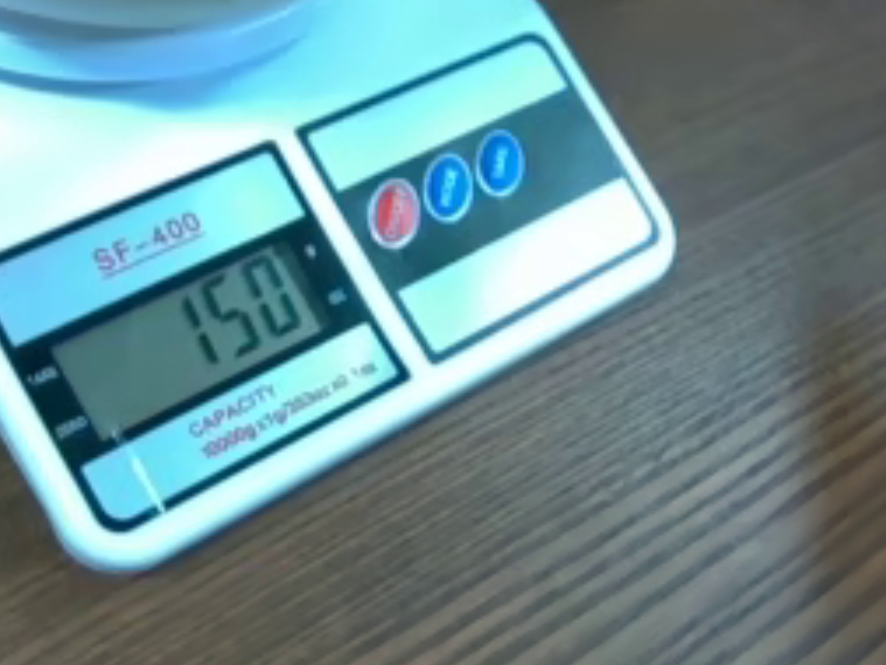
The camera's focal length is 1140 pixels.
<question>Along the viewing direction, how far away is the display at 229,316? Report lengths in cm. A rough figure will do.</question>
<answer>approximately 22 centimetres</answer>
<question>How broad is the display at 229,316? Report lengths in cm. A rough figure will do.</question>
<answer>approximately 2 centimetres</answer>
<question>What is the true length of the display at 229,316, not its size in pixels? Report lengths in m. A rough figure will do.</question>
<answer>approximately 0.05 metres</answer>
